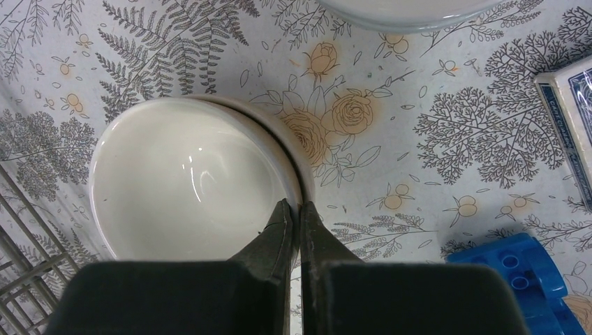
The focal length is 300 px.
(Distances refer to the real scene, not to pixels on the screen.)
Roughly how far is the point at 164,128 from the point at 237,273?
0.478 ft

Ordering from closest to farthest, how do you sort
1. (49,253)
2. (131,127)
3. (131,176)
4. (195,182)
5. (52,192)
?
(131,127)
(131,176)
(195,182)
(52,192)
(49,253)

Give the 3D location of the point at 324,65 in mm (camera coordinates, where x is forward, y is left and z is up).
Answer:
(192, -16, 67)

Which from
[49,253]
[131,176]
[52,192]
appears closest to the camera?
[131,176]

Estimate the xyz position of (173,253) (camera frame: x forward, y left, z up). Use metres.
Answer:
(0.183, 0.077, -0.050)

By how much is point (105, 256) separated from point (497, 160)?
0.347 metres

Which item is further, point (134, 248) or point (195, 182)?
point (195, 182)

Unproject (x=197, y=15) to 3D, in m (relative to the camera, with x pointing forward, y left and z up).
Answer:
(0.202, 0.069, 0.105)

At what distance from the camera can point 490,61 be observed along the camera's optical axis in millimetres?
169

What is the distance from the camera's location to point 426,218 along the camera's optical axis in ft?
0.676

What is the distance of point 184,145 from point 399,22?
0.436 ft

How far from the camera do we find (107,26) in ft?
0.725

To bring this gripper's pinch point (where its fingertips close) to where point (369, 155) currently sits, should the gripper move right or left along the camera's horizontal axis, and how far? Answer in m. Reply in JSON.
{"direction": "right", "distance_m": 0.048}

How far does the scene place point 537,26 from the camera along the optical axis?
0.159m

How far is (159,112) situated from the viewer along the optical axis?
0.476ft

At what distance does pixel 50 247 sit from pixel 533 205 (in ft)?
1.417

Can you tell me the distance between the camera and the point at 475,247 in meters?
0.193

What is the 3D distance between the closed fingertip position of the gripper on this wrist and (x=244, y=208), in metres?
0.061

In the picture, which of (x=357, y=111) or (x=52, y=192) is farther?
(x=52, y=192)

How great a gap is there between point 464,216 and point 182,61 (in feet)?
0.729

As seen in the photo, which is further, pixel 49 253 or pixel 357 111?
pixel 49 253

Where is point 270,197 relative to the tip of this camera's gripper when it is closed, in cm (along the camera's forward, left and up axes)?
(4.4, 1.7, 0.2)

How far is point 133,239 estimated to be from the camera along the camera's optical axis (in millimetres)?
172

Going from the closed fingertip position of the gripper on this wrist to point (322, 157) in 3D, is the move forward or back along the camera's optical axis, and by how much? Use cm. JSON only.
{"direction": "forward", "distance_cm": 6.2}

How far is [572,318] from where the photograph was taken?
0.586ft

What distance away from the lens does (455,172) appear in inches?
7.56

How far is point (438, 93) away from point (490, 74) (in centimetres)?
2.9
